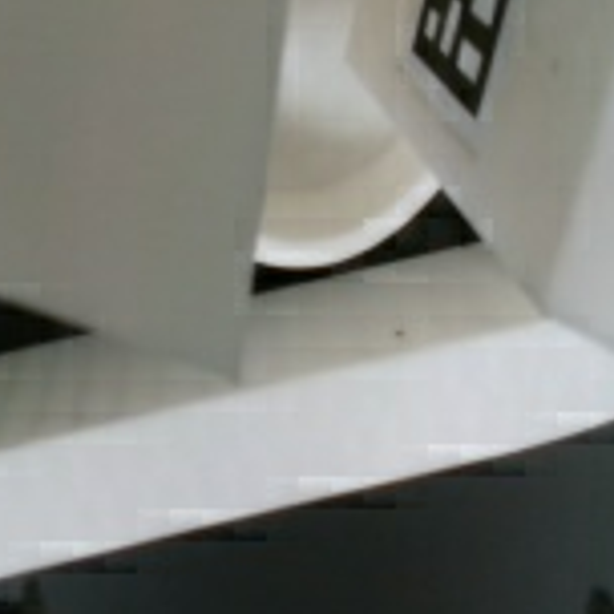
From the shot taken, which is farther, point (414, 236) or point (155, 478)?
point (414, 236)

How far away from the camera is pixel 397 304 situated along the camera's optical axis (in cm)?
16.6

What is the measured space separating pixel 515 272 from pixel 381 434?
0.076 m

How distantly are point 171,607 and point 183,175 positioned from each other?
15.7 centimetres

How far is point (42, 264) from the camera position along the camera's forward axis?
0.199ft

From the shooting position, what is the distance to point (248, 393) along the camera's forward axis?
15.2 centimetres

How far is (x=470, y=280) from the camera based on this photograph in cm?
17.0

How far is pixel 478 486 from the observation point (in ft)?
0.671

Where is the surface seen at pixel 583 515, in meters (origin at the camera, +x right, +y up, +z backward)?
(0.089, -0.038, -0.213)

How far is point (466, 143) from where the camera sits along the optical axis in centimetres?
9.9

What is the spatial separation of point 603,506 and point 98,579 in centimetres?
16.2

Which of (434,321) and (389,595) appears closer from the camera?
(434,321)

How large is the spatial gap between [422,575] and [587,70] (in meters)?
0.146

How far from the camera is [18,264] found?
6.1 cm

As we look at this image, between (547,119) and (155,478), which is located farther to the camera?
(155,478)

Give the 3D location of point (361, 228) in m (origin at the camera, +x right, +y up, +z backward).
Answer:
(0.012, 0.010, -0.147)

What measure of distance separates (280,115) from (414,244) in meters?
0.045

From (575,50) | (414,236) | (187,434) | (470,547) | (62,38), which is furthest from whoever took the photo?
(470,547)

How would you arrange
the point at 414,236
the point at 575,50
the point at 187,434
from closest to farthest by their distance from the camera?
the point at 575,50
the point at 187,434
the point at 414,236

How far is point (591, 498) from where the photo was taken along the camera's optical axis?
21.1 centimetres

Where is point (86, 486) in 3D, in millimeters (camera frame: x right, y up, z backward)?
(-53, -25, -152)

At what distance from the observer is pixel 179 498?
0.514 feet

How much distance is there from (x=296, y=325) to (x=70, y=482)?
2.36 inches
